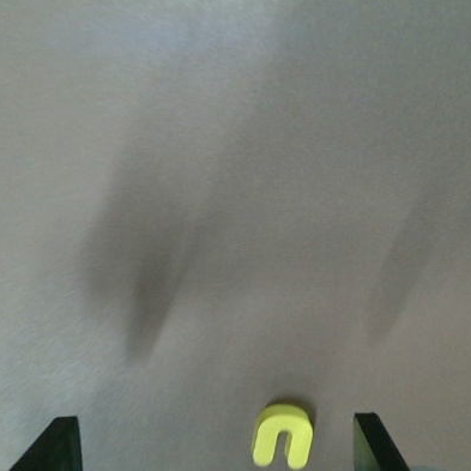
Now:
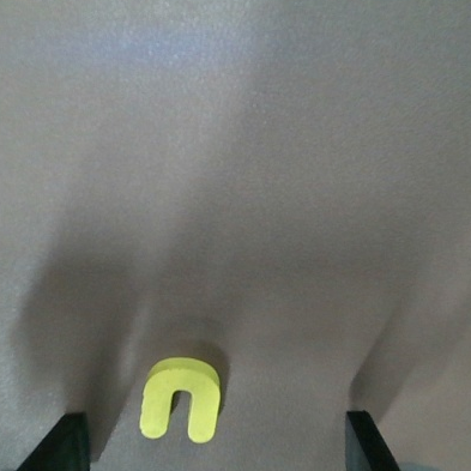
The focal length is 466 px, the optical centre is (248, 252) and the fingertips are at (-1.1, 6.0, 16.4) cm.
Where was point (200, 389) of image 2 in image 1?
[298, 429]
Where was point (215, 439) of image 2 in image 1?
[308, 466]
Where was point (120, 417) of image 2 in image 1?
[235, 449]
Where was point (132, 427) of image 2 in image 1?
[244, 457]
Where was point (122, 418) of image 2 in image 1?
[237, 450]
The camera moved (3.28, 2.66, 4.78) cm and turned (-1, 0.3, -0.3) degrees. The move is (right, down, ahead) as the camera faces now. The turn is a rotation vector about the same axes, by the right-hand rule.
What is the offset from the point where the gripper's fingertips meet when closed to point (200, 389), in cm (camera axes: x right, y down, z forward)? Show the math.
In image 1: (298, 429)
Lens distortion: small
Without the rotation = (298, 429) rotated by (1, -0.3, 0.3) degrees = (294, 420)
Shift in x = 294 - 200 = 94 px
Pixels from centre = 294 - 248 = 46 px
Depth = (focal length * move right - pixels from centre * move ahead) / shift = (466 * 3.28 - 46 * 4.78) / 94 = (1528.48 - 219.88) / 94 = 1308.6 / 94 = 13.9 cm
Right of the camera = (x - centre x) * depth / focal length = (200 - 248) * 13.9 / 466 = -1.4 cm
Down from the camera = (y - centre y) * depth / focal length = (389 - 252) * 13.9 / 466 = 4.1 cm
Offset = (right, down, depth) - fingertips = (-1.4, 4.1, 13.9) - (-1.1, 6.0, 16.4) = (-0.3, -1.9, -2.5) cm
If I closed now, would that point be between the fingertips? no
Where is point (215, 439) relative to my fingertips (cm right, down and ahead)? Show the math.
In image 1: (308, 466)
Lens distortion: small
Without the rotation = (308, 466) rotated by (1, -0.3, 0.3) degrees = (304, 456)
Shift in x = 304 - 215 = 89 px
Pixels from centre = 304 - 248 = 56 px
Depth = (focal length * move right - pixels from centre * move ahead) / shift = (466 * 3.28 - 56 * 4.78) / 89 = (1528.48 - 267.68) / 89 = 1260.8 / 89 = 14.2 cm
Right of the camera = (x - centre x) * depth / focal length = (215 - 248) * 14.2 / 466 = -1.0 cm
Down from the camera = (y - centre y) * depth / focal length = (439 - 252) * 14.2 / 466 = 5.7 cm
Offset = (right, down, depth) - fingertips = (-1.0, 5.7, 14.2) - (-1.1, 6.0, 16.4) = (0.1, -0.3, -2.2) cm
If I closed now, would that point be between the fingertips? yes
